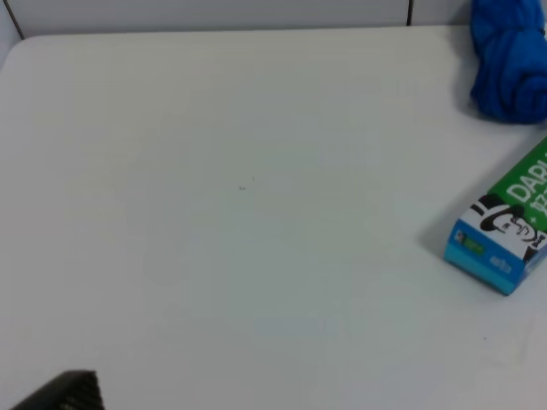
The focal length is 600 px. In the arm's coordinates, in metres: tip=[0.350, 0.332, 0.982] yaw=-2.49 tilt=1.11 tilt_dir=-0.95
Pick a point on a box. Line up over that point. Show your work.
Box: pixel (540, 199)
Where the gripper would land: below the image
Error right in the image ≈ 0.164 m
Error up in the image ≈ 0.240 m
Image right, in the arm's axes = (cos(yaw), sin(yaw)) = (cos(-2.49), sin(-2.49)) = (-0.795, -0.606)
Image up, in the arm's axes = (-sin(yaw), cos(yaw)) = (0.606, -0.795)
Move = error right × image right + error up × image up = 0.164 × (-0.795, -0.606) + 0.240 × (0.606, -0.795) = (0.015, -0.290) m
New position = tip + move = (0.350, 0.332) + (0.015, -0.290) = (0.365, 0.042) m
Length of the move = √(0.015² + (-0.290)²) = 0.290 m
Already lined up (within 0.02 m)? 0.290 ≥ 0.02, so no
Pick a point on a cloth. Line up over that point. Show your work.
Cloth: pixel (519, 61)
Where the gripper would land: below the image
Error right in the image ≈ 0.174 m
Error up in the image ≈ 0.379 m
Image right, in the arm's axes = (cos(yaw), sin(yaw)) = (cos(-2.49), sin(-2.49)) = (-0.795, -0.606)
Image up, in the arm's axes = (-sin(yaw), cos(yaw)) = (0.606, -0.795)
Move = error right × image right + error up × image up = 0.174 × (-0.795, -0.606) + 0.379 × (0.606, -0.795) = (0.091, -0.407) m
New position = tip + move = (0.350, 0.332) + (0.091, -0.407) = (0.441, -0.075) m
Length of the move = √(0.091² + (-0.407)²) = 0.417 m
Already lined up (within 0.02 m)? 0.417 ≥ 0.02, so no
